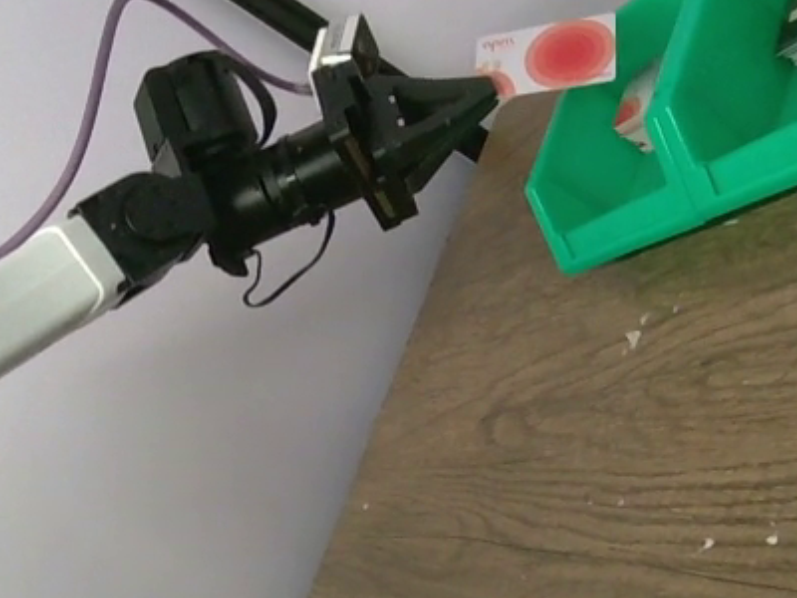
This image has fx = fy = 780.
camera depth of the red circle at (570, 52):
475 millimetres
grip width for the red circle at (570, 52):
53 millimetres
